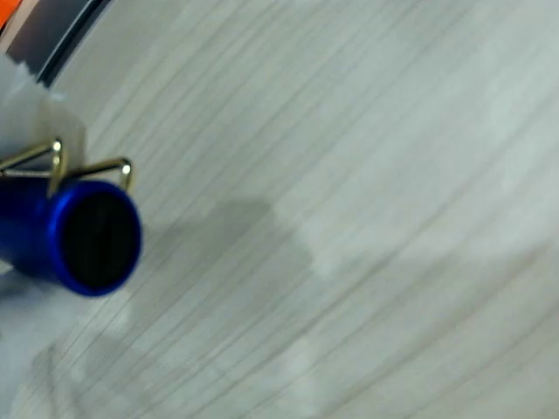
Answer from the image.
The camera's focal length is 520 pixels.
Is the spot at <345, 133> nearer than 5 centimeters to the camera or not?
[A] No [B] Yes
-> [A]
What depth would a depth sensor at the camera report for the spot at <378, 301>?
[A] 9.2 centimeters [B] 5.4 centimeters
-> [A]
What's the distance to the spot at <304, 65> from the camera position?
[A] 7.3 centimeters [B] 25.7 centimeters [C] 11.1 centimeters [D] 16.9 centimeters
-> [C]
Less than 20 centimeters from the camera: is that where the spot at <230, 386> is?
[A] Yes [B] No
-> [A]
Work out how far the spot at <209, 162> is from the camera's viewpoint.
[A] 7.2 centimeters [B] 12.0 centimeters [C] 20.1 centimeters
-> [B]
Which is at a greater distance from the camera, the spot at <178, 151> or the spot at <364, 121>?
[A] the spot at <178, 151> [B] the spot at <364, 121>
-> [A]
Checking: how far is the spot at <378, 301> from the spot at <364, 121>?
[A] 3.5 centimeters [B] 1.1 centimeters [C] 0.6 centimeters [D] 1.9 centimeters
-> [A]
